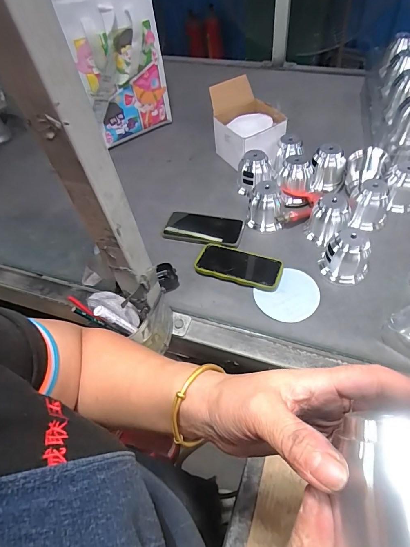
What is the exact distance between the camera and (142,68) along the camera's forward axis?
88.9cm

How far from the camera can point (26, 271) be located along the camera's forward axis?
28.21 inches

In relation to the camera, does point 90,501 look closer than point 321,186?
Yes

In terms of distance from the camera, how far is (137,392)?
258 millimetres

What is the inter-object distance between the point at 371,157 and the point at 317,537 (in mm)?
727

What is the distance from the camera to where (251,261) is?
64.1 centimetres

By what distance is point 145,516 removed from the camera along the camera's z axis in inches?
7.99

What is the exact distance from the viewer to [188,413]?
0.737 ft

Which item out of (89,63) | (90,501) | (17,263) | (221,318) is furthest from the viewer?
(89,63)

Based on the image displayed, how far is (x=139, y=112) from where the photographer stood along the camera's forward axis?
96.0 centimetres

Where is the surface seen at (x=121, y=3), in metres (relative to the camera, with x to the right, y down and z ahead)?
(-0.184, -0.603, 0.774)

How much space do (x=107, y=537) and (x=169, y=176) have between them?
793 mm

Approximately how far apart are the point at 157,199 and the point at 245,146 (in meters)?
0.24

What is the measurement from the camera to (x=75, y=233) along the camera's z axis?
29.74 inches

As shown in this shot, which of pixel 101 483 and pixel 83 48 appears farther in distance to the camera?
pixel 83 48

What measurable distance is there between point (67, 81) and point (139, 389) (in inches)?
9.83

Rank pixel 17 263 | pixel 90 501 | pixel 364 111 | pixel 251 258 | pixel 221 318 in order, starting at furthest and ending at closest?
pixel 364 111 > pixel 17 263 > pixel 251 258 > pixel 221 318 > pixel 90 501

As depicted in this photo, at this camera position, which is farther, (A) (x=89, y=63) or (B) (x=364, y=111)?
(B) (x=364, y=111)

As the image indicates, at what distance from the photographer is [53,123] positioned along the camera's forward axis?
0.932 ft

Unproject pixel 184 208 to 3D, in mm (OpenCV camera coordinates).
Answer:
(-45, -149, 766)

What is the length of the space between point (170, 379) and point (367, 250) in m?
0.45

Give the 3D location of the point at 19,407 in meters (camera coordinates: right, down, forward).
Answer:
(-0.099, 0.073, 0.178)

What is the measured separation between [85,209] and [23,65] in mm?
141
